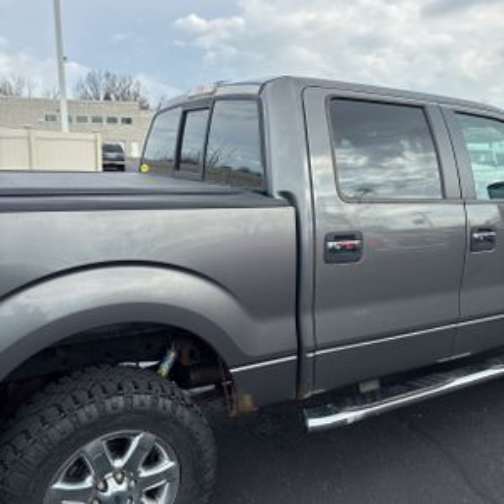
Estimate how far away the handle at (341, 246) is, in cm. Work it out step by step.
Edge pixels: (324, 248), (363, 248)
Physical span: about 17.2 cm
Span in pixels = 363 - 324 = 39 px
Focal length: about 500 px
Depth = focal length * physical span / span in pixels = 500 * 17.2 / 39 = 220.5 cm
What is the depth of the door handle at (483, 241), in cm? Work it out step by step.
Edge pixels: (470, 239), (496, 239)
Physical span: about 14.2 cm
Span in pixels = 496 - 470 = 26 px
Depth = focal length * physical span / span in pixels = 500 * 14.2 / 26 = 273.1 cm
